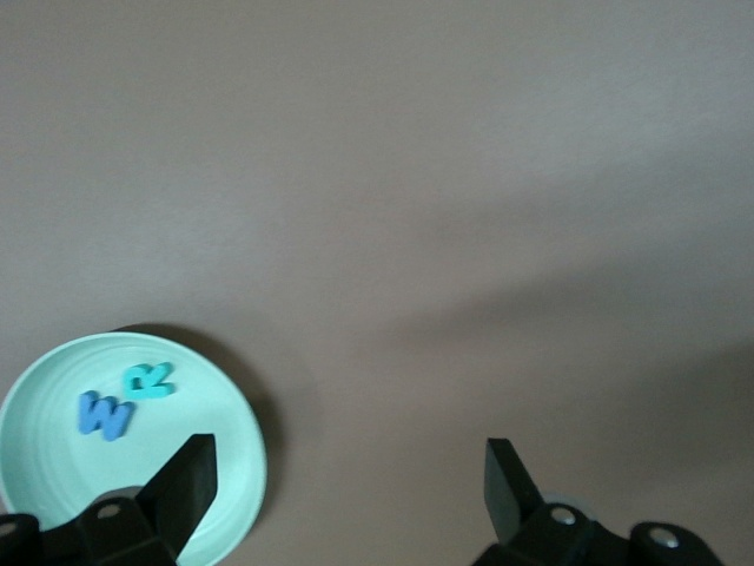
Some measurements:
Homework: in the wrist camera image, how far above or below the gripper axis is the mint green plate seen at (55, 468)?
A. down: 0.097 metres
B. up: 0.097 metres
A

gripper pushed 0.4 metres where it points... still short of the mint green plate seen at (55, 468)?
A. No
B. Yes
A

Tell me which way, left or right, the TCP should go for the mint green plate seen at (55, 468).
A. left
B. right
A

